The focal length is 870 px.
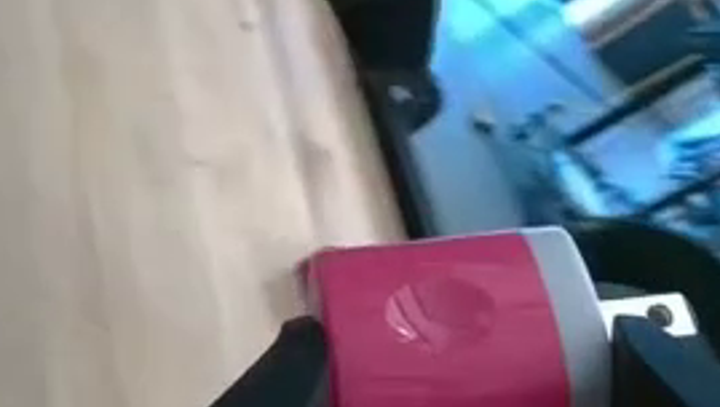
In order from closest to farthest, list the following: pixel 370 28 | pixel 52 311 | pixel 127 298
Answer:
pixel 370 28 < pixel 52 311 < pixel 127 298

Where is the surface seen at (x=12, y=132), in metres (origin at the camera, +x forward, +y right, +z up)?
(0.346, -0.136, 0.028)

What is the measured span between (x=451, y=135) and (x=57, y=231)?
2.948 metres

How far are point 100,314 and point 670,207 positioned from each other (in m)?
3.400

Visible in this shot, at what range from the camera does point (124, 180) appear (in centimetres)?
38.5

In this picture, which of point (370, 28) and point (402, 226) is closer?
point (370, 28)

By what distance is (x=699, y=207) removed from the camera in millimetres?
3347

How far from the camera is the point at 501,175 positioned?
3.446 metres

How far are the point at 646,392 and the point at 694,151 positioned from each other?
369.8 centimetres

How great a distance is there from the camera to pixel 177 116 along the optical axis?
44.0cm

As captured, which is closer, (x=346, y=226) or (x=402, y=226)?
(x=346, y=226)

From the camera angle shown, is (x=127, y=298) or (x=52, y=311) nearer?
(x=52, y=311)

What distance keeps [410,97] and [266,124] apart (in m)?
0.170

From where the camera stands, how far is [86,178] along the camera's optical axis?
0.368 meters

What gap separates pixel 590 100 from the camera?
417.8cm

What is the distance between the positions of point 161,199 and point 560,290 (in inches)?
12.61

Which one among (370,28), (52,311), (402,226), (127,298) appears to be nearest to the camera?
(370,28)

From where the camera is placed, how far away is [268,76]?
1.741ft

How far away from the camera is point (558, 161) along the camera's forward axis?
3.780 metres

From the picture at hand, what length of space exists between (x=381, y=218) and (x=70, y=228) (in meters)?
0.248

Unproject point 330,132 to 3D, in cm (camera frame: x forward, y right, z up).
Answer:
(55.8, -1.8, 4.5)

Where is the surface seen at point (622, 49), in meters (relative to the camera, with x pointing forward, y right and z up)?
(4.206, 1.295, 0.758)

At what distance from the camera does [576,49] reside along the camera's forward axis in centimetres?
428.5
